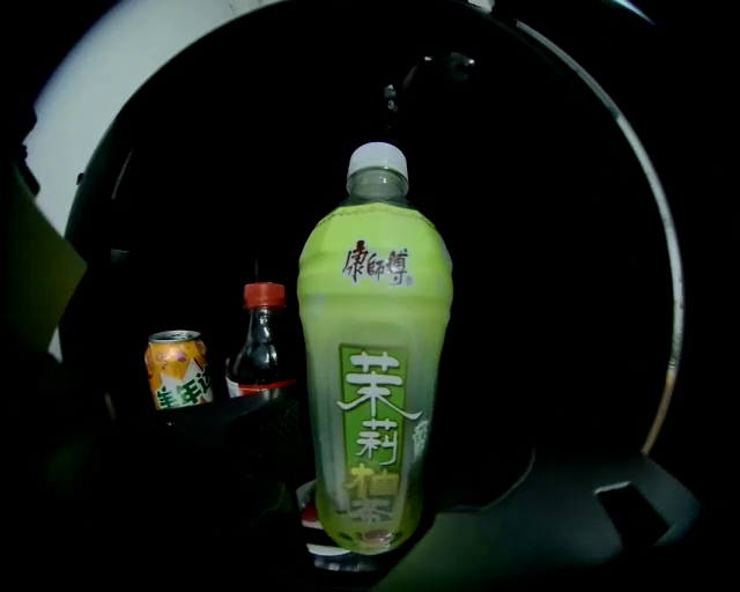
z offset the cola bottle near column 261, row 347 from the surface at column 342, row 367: 35mm
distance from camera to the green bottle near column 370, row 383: 61mm
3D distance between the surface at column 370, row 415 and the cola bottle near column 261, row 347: 80mm
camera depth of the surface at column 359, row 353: 62mm
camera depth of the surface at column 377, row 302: 63mm
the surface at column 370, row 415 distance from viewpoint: 60mm
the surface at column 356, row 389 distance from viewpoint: 61mm
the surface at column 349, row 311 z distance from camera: 64mm
